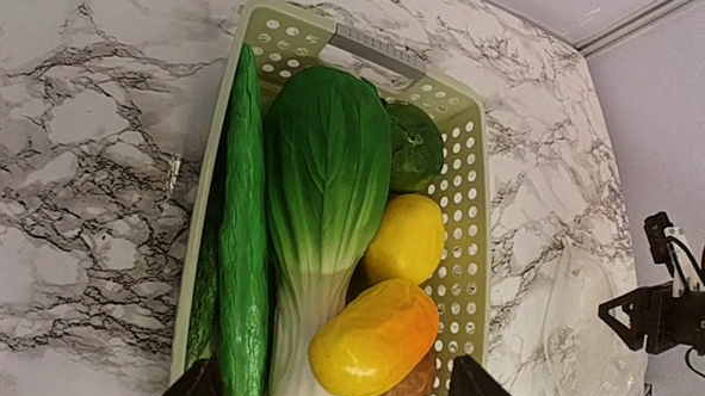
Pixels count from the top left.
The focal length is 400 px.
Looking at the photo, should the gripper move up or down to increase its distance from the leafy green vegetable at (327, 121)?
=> down
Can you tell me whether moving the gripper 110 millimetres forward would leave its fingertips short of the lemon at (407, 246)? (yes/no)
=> yes
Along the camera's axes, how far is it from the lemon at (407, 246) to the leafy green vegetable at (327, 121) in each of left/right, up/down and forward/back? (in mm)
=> 56 to the left, 84 up and 24 back
